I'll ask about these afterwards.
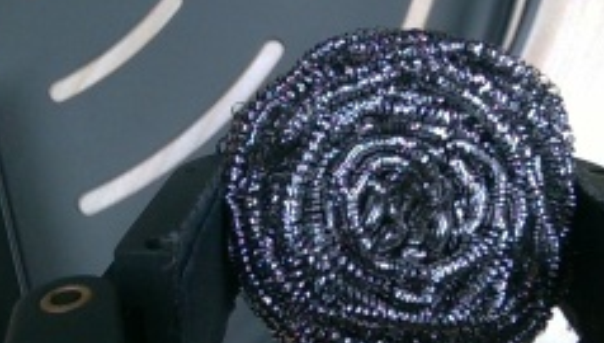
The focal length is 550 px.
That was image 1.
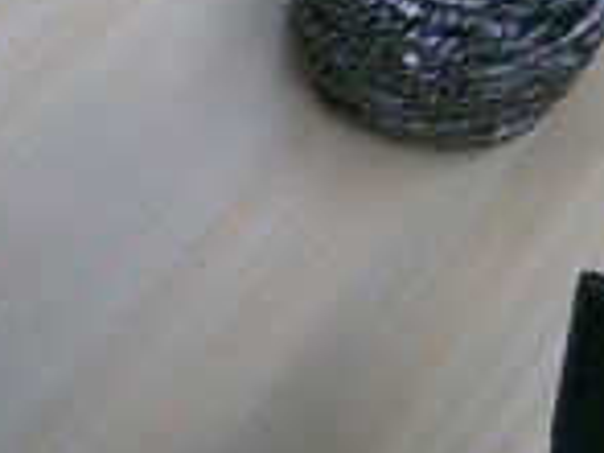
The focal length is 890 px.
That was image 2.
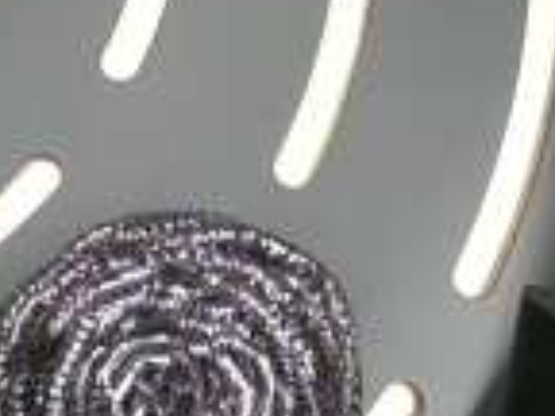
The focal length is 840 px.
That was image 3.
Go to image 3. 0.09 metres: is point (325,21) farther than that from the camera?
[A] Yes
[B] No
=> [A]
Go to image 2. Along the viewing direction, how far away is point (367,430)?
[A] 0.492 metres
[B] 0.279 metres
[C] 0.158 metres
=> [C]
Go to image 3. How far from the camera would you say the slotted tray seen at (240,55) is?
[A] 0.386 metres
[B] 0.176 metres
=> [B]
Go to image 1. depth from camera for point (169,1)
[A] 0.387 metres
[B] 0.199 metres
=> [B]
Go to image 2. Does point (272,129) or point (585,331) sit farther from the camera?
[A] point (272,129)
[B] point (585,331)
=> [A]
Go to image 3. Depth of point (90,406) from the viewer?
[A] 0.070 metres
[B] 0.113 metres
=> [B]
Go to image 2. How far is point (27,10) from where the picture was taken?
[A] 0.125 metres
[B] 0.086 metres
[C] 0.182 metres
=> [C]
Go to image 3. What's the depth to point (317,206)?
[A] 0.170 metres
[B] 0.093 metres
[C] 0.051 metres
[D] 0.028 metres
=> [A]
